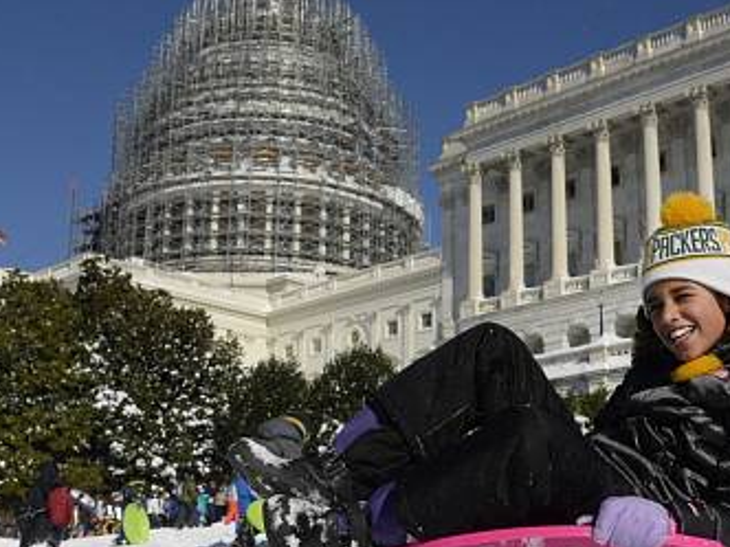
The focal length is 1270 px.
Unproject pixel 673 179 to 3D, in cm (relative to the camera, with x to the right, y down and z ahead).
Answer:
(1196, -366, 4858)

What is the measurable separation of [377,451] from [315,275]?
70.1 metres

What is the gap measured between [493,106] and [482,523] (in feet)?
168

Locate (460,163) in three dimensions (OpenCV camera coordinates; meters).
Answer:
(4.26, -4.89, 56.42)

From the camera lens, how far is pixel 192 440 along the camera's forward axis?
3383cm

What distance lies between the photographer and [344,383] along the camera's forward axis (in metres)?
44.9

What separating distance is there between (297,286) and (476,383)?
67799mm

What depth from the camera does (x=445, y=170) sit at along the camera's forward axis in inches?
2248

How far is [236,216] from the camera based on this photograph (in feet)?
252

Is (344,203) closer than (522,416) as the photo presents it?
No

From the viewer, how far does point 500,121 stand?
5315 cm

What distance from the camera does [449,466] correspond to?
4138 mm

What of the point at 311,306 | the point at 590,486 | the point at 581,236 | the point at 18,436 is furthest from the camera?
the point at 311,306

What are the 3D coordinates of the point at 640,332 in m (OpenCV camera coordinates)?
(1.05, 0.23, 4.81)

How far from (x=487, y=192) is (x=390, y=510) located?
167 ft

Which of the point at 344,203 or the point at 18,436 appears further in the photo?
the point at 344,203

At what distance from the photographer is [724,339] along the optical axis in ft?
14.4

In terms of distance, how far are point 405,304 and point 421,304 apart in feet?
3.32

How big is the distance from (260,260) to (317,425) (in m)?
35.8

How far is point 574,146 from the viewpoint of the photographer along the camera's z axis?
168 feet

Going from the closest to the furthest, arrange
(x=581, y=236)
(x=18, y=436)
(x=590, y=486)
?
(x=590, y=486)
(x=18, y=436)
(x=581, y=236)

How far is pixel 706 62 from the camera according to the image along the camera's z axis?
46059 mm
